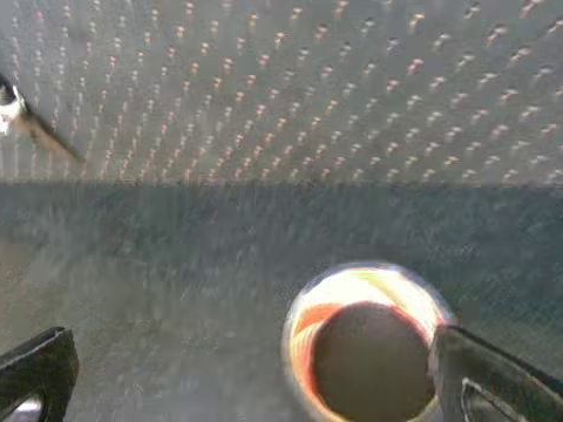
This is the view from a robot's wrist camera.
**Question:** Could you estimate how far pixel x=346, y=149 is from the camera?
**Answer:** 11.5 in.

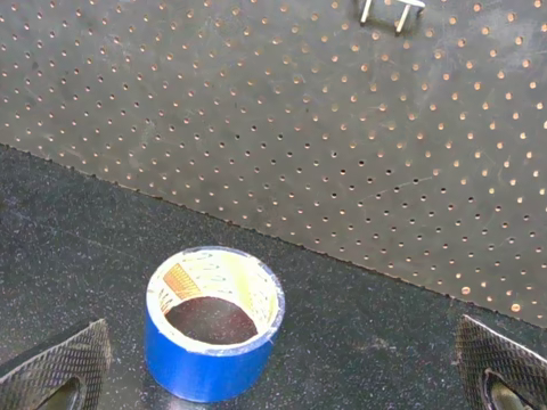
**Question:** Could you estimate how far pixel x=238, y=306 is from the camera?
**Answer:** 11.8 in.

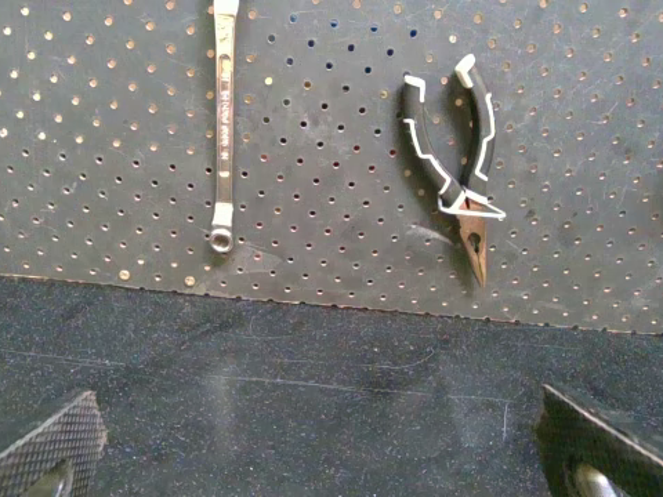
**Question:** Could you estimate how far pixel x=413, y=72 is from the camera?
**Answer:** 11.6 in.

